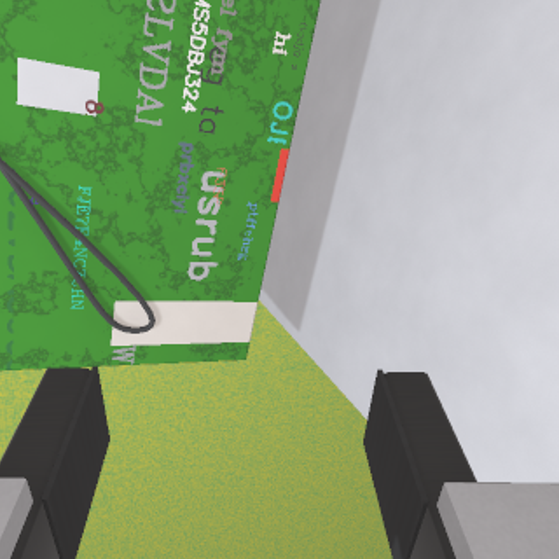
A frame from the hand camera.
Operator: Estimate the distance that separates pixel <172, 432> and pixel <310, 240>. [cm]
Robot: about 103.1 centimeters
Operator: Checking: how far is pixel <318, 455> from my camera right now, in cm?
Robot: about 170.8 centimeters
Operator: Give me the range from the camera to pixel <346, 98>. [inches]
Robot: about 19.8 inches
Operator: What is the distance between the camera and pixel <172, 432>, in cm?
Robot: about 140.8 centimeters
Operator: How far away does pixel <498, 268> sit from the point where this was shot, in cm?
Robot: about 34.5 centimeters
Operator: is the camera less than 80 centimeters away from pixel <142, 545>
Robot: nope
